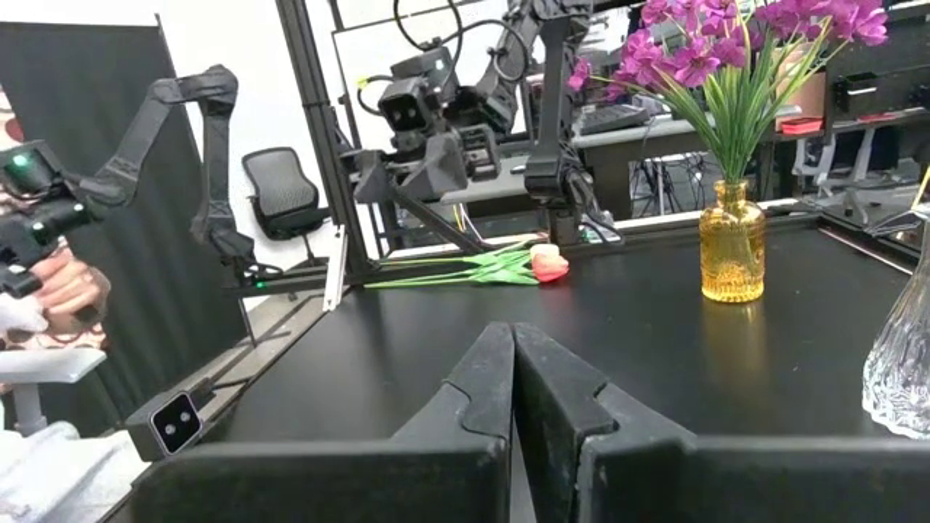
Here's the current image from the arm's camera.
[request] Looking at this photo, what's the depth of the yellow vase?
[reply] 0.498m
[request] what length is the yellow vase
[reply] 0.129m
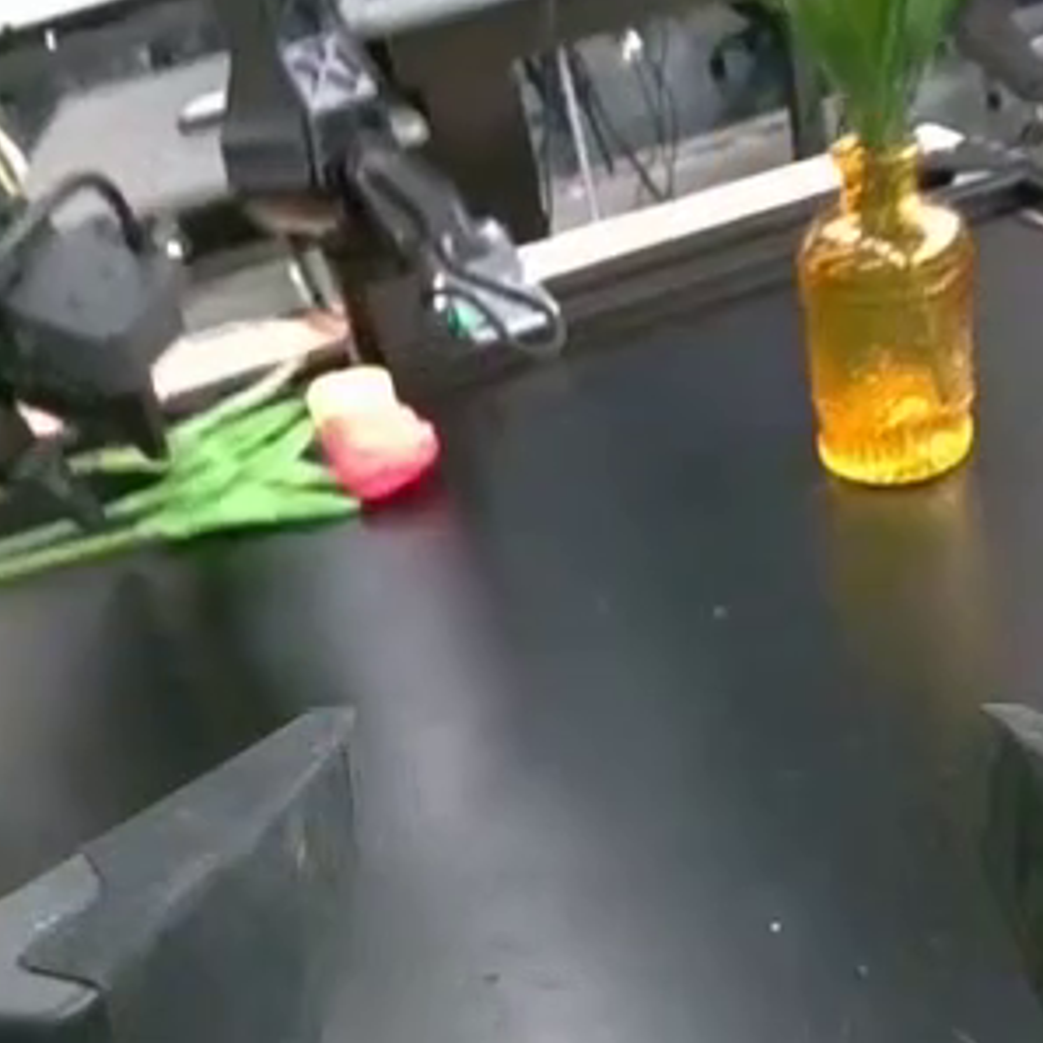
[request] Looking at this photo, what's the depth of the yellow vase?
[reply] 0.415m
